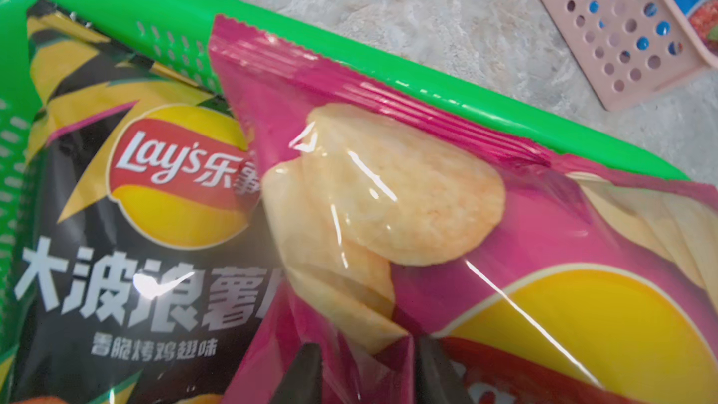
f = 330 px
In a left-right mirrored copy of this photo, which side shows the green basket seen at (162, 8), left or right? -> right
Nudging the green basket seen at (162, 8) so it sits nearer the image's vertical centre line means moving it which way, right or left? -> right
